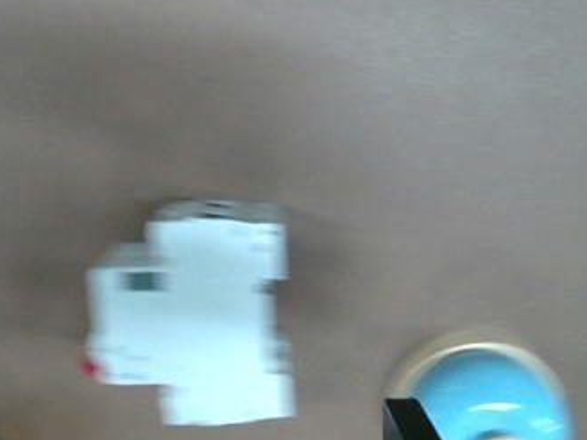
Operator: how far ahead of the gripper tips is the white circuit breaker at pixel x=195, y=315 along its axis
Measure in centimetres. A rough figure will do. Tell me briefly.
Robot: Around 8 cm forward.
